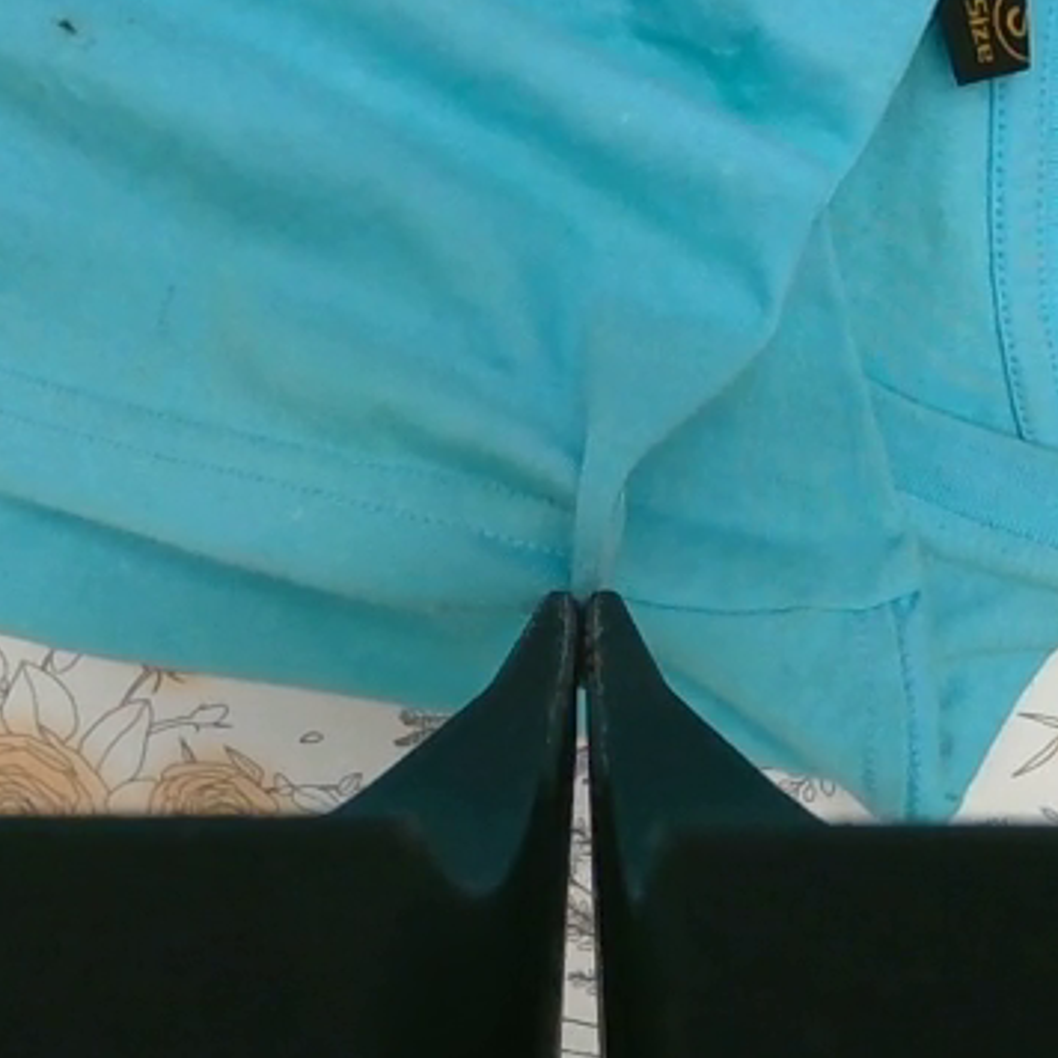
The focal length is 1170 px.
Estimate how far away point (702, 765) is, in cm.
9.1
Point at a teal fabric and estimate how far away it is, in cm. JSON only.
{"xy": [271, 212], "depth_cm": 18.6}
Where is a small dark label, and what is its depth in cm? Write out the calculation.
Location: (985, 10)
Edges: (947, 40), (1026, 15)
Apparent size = sqrt((1026 - 947)**2 + (40 - 15)**2) = 83 px
Physical size ~ 1.4 cm
Depth = focal length * physical size / apparent size = 1170 * 1.4 / 83 = 19.7 cm
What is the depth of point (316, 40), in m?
0.184
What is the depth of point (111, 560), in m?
0.216
